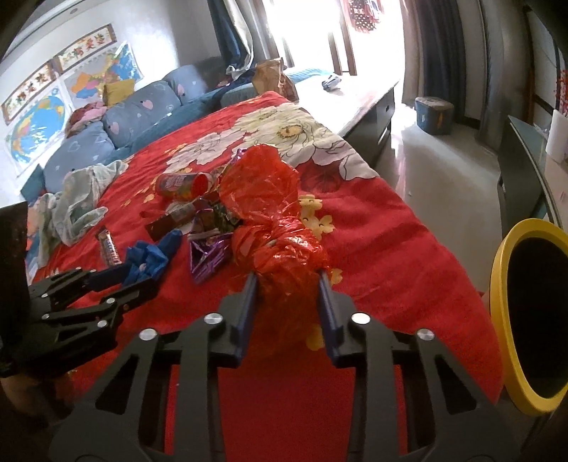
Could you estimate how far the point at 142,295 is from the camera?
0.473ft

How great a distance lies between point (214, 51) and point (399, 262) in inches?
140.13

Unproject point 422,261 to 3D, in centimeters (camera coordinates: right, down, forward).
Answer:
(9.2, 2.4, 12.4)

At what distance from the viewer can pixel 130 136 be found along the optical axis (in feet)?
6.033

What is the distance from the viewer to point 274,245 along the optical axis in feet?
0.377

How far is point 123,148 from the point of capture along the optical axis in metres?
1.581

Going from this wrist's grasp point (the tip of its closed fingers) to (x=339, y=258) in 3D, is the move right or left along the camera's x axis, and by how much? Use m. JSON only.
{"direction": "right", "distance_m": 0.037}

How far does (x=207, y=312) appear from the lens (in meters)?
0.140

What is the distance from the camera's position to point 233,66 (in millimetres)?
2045

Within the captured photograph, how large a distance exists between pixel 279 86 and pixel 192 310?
41.06 inches

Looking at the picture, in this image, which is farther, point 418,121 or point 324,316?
point 418,121

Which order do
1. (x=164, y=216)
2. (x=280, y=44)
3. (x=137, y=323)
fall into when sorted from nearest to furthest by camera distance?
(x=137, y=323) < (x=164, y=216) < (x=280, y=44)

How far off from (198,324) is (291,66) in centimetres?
290.8

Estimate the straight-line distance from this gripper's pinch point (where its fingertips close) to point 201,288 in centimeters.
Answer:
7.1

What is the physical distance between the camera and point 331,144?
0.243 metres

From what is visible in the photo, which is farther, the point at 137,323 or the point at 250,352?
the point at 137,323

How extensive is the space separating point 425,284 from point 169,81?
311.7 centimetres

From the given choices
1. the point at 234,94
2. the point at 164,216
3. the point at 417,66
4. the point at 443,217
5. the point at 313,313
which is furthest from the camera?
the point at 234,94

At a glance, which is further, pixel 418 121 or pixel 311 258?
pixel 418 121

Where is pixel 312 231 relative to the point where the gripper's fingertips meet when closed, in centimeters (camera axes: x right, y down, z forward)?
(2.1, -3.3, 4.0)

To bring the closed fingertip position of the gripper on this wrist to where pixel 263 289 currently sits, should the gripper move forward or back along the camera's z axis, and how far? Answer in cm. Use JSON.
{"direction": "back", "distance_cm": 2.5}

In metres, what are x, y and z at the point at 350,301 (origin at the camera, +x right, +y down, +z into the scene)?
(0.030, 0.033, 0.090)

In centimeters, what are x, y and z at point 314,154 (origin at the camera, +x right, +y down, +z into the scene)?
(3.5, -8.1, 23.9)

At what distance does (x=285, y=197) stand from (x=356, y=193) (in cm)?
7.1

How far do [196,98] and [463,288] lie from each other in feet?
9.187

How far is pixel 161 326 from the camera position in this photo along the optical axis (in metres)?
0.138

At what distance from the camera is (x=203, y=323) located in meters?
0.072
